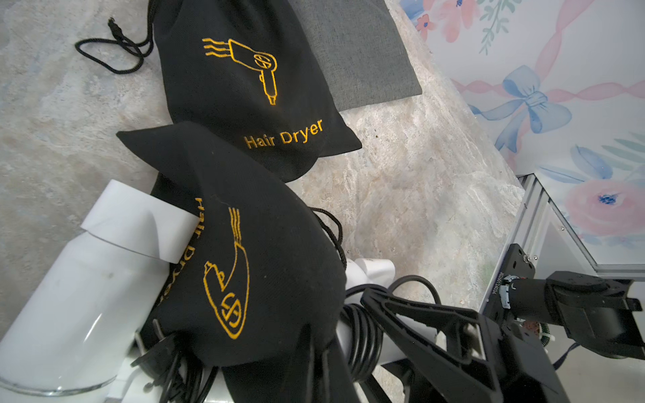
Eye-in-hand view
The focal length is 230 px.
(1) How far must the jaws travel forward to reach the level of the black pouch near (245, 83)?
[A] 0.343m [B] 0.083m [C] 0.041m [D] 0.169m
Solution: [D] 0.169m
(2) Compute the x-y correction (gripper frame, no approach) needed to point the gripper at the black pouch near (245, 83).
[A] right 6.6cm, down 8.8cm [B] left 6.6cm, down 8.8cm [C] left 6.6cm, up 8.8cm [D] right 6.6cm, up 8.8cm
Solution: [C] left 6.6cm, up 8.8cm
